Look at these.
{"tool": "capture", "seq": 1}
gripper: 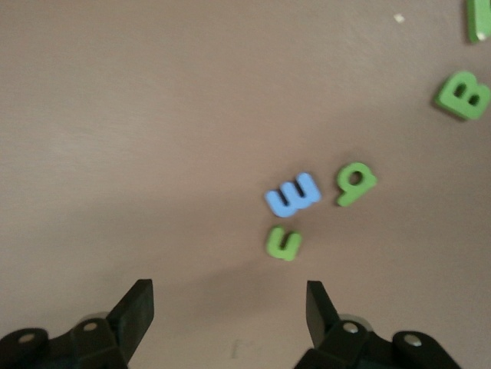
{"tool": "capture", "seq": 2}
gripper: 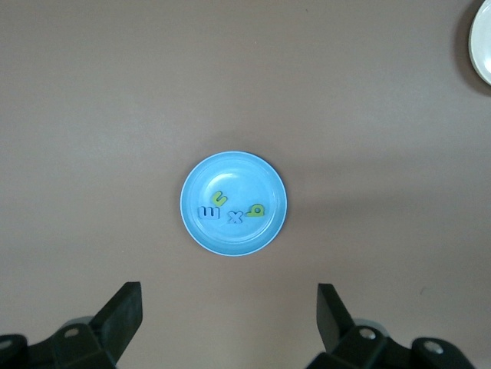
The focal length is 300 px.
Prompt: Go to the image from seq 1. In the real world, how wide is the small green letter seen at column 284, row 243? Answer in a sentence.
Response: The physical width of the small green letter seen at column 284, row 243 comes out to 1.0 inches.

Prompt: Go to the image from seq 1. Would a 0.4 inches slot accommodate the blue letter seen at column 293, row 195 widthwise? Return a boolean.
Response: false

